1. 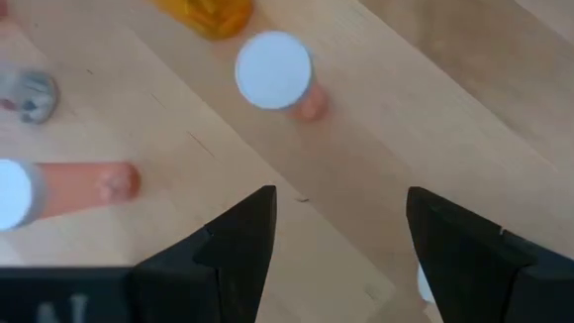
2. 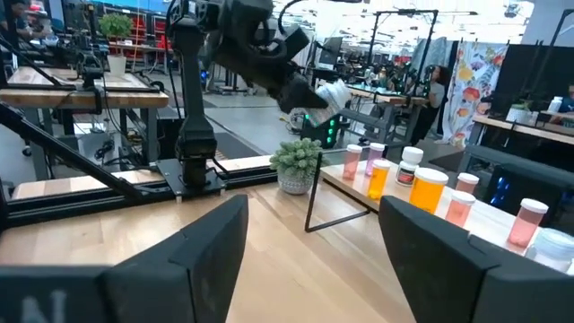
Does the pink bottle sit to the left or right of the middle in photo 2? right
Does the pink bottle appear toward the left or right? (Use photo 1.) left
